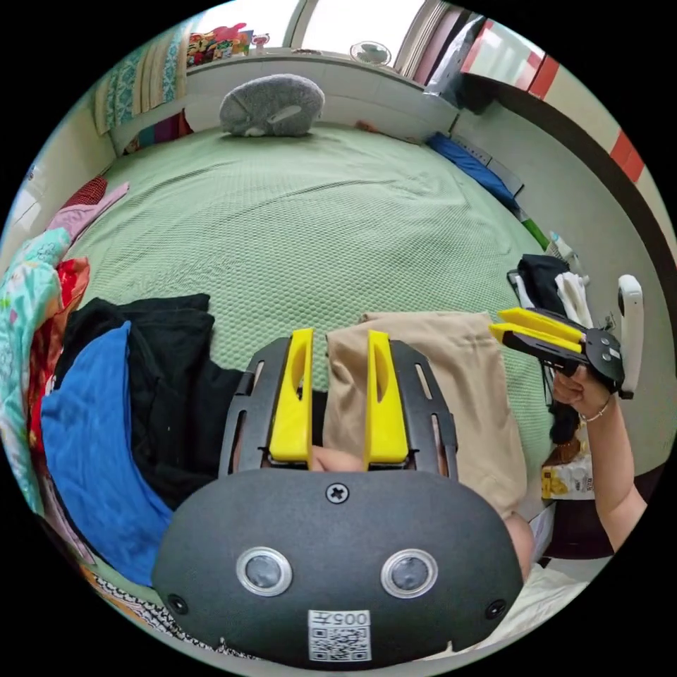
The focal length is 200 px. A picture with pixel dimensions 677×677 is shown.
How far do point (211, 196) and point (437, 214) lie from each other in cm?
47.5

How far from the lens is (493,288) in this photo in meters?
0.31

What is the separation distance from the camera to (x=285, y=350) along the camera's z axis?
100 millimetres

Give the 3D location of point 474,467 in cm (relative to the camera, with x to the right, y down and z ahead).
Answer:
(16.5, 15.5, 18.3)

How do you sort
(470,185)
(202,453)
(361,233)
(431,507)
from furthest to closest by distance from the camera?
1. (470,185)
2. (361,233)
3. (202,453)
4. (431,507)

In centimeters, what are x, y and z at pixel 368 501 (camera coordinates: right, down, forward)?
(0.7, 4.4, 4.4)

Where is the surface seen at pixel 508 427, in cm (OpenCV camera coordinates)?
(24.5, 12.4, 21.1)

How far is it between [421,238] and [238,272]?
29.9 centimetres

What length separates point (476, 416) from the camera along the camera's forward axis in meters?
0.20

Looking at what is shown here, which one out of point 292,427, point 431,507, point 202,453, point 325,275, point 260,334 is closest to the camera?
point 431,507

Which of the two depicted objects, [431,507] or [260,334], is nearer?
[431,507]

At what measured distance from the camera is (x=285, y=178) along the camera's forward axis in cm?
31.4

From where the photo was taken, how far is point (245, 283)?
0.670 ft

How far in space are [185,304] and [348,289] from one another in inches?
7.28

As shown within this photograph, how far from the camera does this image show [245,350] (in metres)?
0.18

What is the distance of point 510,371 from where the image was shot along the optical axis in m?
0.25

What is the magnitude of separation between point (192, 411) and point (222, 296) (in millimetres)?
125

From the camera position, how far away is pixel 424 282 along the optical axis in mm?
265

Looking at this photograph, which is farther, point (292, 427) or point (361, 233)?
point (361, 233)

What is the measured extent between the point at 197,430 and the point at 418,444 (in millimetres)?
161

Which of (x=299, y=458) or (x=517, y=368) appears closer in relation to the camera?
(x=299, y=458)

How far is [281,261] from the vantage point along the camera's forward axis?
22.6 centimetres

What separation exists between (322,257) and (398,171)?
0.52 metres
